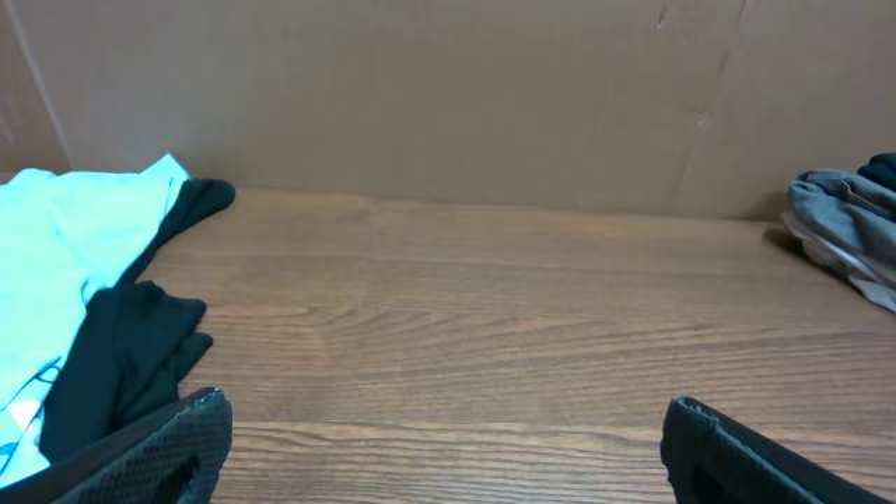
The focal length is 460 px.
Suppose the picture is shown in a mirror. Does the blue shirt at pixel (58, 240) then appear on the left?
no
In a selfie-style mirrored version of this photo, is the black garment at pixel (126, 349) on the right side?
yes
